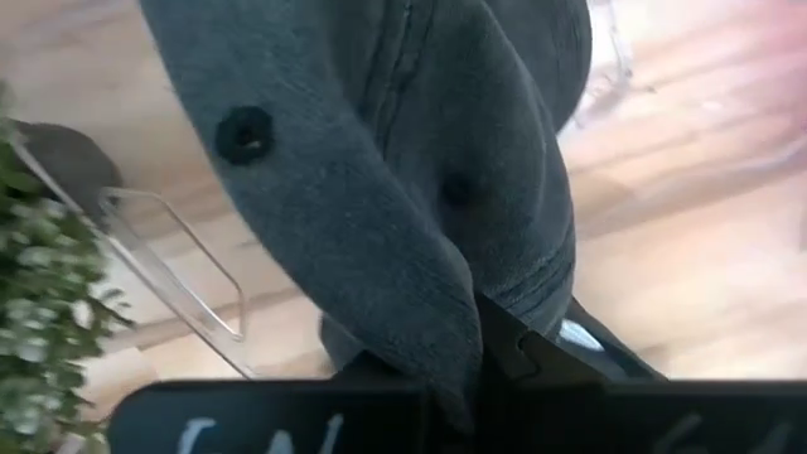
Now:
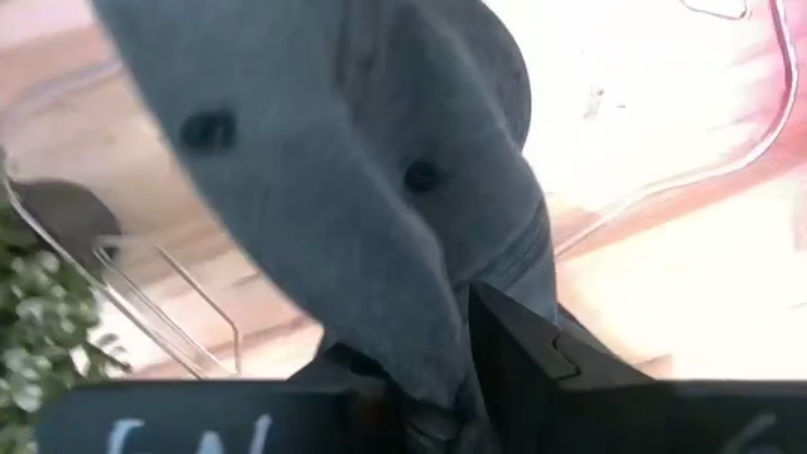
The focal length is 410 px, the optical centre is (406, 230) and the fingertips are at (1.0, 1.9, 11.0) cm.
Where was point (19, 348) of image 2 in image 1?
[21, 298]
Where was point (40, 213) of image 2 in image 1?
[41, 157]
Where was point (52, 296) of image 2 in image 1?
[57, 246]
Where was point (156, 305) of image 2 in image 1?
[163, 262]
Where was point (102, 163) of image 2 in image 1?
[106, 108]
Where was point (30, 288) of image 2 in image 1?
[34, 235]
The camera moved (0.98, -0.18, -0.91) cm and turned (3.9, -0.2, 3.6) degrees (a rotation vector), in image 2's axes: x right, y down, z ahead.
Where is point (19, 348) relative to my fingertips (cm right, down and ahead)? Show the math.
In image 1: (21, 298)
Lens distortion: small
Without the rotation = (21, 298) rotated by (-3.9, 0.2, -3.6) degrees = (24, 351)
Disparity in x = 24 − 19 = 5 px, too small to triangulate
Estimated depth ≈ 11.1 cm
Right of the camera = (x − centre x) × depth ÷ focal length = (19 − 406) × 11.1 ÷ 410 = -10.5 cm
Down from the camera = (y − centre y) × depth ÷ focal length = (348 − 230) × 11.1 ÷ 410 = 3.2 cm
From the fingertips = (right, down, depth) − fingertips = (-10.5, 3.2, 11.1) − (1.0, 1.9, 11.0) = (-11.5, 1.3, 0.1) cm
Between the fingers? no
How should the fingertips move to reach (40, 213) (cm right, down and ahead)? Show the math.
In image 1: (41, 157)
Lens distortion: small
Without the rotation = (41, 157) rotated by (-3.9, 0.2, -3.6) degrees = (43, 208)
Disparity in y = 208 − 213 = -5 px, too small to triangulate
Estimated depth ≈ 20.6 cm
Right of the camera ≈ -18.7 cm
Down from the camera ≈ -0.9 cm
From the fingertips = (right, down, depth) − fingertips = (-18.7, -0.9, 20.6) − (1.0, 1.9, 11.0) = (-19.7, -2.8, 9.6) cm
Between the fingers? no
